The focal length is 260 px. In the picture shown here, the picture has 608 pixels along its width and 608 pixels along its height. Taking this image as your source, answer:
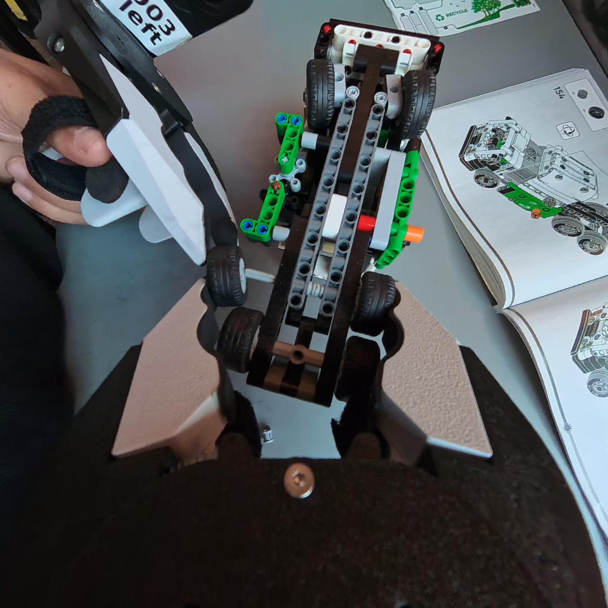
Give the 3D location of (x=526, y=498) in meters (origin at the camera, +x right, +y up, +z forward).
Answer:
(0.044, -0.038, 0.050)

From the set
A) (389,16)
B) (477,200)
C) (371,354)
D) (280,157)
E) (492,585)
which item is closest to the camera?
(492,585)

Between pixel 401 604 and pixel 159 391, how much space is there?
0.067 meters

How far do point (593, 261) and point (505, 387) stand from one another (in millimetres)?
115

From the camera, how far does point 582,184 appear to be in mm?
212

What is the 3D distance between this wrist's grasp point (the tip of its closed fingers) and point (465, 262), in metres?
0.150

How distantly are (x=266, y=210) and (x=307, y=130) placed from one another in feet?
0.178

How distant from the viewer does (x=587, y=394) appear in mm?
182

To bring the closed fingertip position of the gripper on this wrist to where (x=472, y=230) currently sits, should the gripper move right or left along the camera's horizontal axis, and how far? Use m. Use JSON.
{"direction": "right", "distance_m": 0.136}

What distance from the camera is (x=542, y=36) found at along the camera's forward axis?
0.255 meters

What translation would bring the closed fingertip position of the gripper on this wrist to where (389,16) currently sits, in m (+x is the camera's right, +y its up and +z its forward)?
(0.089, 0.280, 0.110)

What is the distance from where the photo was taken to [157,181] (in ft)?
0.366

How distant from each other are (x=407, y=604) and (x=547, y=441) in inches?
8.92

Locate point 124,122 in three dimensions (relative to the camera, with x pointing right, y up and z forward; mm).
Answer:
(-76, 77, 108)

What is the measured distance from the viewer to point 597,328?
184 millimetres

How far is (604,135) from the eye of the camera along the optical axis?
227 mm

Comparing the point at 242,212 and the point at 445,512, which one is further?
the point at 242,212

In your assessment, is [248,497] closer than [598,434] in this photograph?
Yes

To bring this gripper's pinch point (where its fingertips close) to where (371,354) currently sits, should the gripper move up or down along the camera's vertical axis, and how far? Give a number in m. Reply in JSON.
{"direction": "down", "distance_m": 0.037}

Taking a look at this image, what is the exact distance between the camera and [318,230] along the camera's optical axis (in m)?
0.127

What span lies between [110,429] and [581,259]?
0.959ft

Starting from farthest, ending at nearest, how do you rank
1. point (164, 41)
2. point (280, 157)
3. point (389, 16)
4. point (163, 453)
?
point (389, 16) > point (164, 41) > point (280, 157) > point (163, 453)

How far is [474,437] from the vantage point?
6.0 centimetres

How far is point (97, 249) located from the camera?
21.9cm

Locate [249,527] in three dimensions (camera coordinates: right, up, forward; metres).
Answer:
(-0.009, -0.038, 0.043)

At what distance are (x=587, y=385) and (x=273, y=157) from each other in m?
0.305

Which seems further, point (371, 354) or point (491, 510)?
point (371, 354)
